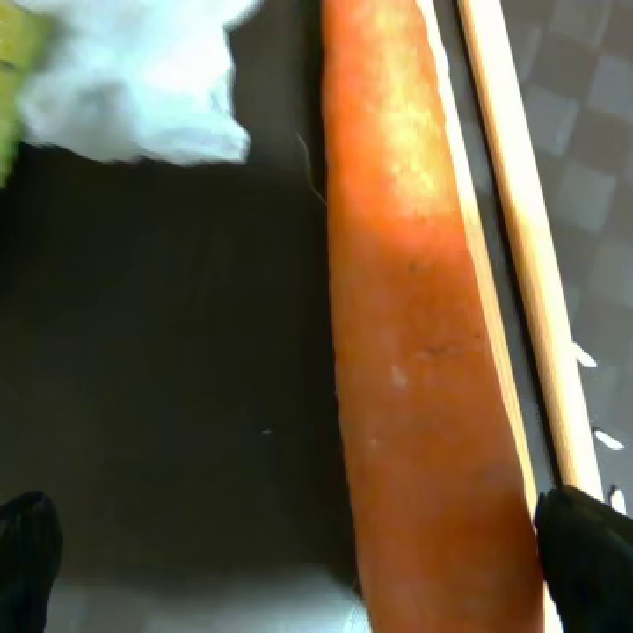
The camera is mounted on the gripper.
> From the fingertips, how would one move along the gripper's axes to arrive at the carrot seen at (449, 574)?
2.4 cm right, 0.2 cm down and 0.9 cm back from the fingertips.
